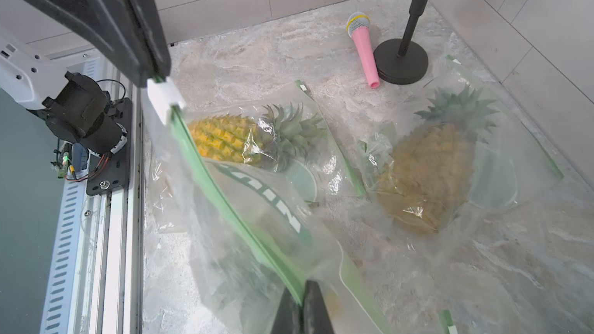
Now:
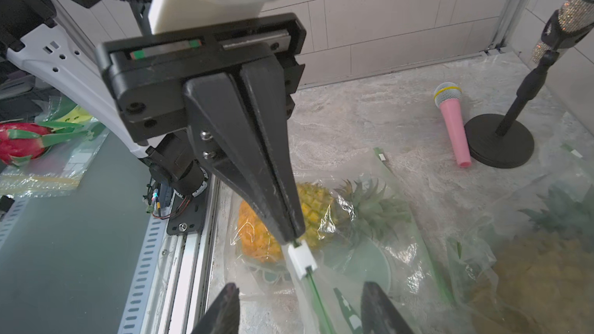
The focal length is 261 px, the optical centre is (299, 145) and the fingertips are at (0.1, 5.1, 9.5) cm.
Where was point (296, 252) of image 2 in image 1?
[159, 89]
